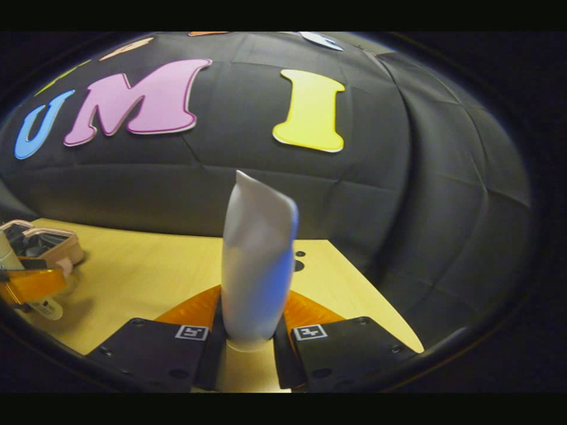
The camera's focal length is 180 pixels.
What's the depth of pixel (x=167, y=267) in this frame, in inches? No need to be exact.
Answer: 11 inches
Pick the farther one: pixel (x=287, y=187) or pixel (x=276, y=127).
Answer: pixel (x=287, y=187)
In this picture, how far from the camera is pixel (x=149, y=188), in inches? No need to be exact.
Answer: 13 inches
Check which of pixel (x=181, y=119) and pixel (x=171, y=245) is farther from the camera.
Answer: pixel (x=171, y=245)
Quick check: how far is pixel (x=215, y=203) from pixel (x=171, y=245), in inches? No need to be exact.
Answer: 6 inches
How far is pixel (x=215, y=203) from me, looking through this camera, in inches? No need to be exact.
Answer: 16 inches
how far pixel (x=167, y=267) from pixel (x=181, y=119)
Give it in inches. No need to be exact.
Answer: 14 inches
